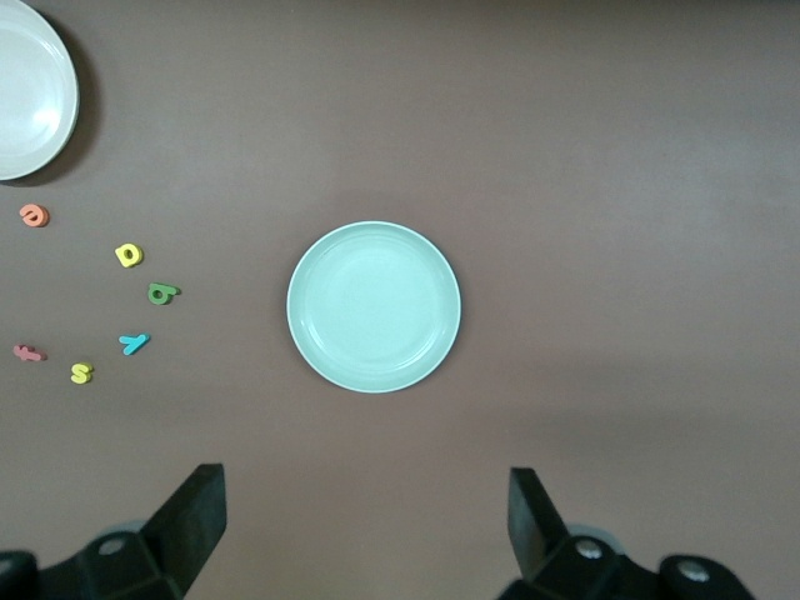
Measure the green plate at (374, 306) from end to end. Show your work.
Actual size ≈ 20.1 cm
Endpoints: (286, 307), (461, 307)
Apparent size = 461 − 286 = 175 px
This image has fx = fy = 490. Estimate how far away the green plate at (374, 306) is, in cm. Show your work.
Distance from the camera = focal length × actual size / apparent size = 490 × 20.1 / 175 = 56.3 cm
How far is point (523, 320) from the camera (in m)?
0.581
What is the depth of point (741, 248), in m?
0.568
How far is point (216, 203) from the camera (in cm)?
56.6
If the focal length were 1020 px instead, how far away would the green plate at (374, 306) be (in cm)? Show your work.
Distance from the camera = focal length × actual size / apparent size = 1020 × 20.1 / 175 = 117.2 cm
